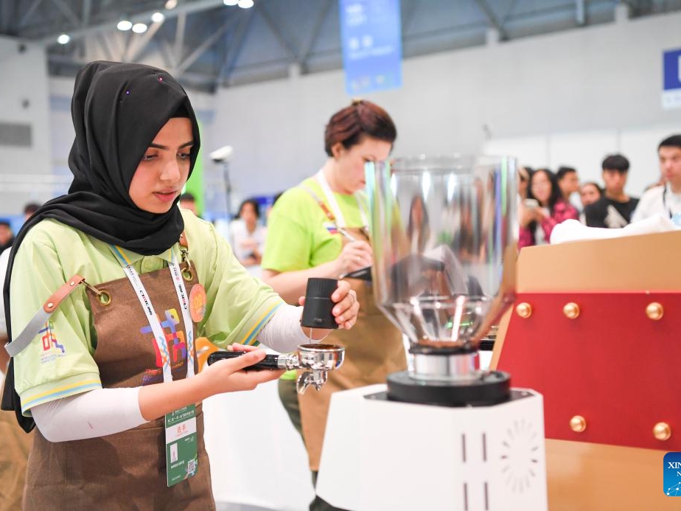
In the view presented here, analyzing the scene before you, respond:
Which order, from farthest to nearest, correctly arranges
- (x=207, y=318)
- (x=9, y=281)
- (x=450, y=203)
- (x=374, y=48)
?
(x=374, y=48) → (x=207, y=318) → (x=9, y=281) → (x=450, y=203)

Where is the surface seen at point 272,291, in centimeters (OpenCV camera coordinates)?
(-14, 7, 158)

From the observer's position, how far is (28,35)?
50.3 ft

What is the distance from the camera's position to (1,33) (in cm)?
1490

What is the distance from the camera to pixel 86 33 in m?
14.2

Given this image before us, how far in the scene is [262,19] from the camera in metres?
16.4

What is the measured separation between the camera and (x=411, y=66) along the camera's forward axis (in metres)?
14.6

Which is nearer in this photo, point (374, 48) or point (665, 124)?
point (374, 48)

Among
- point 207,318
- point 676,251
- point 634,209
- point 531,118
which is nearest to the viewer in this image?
point 676,251

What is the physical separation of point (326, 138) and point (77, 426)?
131cm

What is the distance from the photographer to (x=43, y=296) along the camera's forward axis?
1.23 m

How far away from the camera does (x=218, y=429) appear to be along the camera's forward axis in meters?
3.06

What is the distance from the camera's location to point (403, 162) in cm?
89

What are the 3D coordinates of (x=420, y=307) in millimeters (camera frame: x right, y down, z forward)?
(93, 60, 895)

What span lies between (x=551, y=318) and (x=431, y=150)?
13.6 m

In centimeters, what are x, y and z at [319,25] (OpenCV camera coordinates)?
(-43, -468, 1567)

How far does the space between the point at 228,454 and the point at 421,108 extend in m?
12.2

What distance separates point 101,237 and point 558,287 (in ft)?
2.49

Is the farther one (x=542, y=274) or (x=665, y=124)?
(x=665, y=124)

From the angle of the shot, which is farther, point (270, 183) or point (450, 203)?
point (270, 183)

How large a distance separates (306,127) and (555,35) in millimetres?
5564

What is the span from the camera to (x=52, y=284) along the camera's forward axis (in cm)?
125

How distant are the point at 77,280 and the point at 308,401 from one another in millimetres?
1026
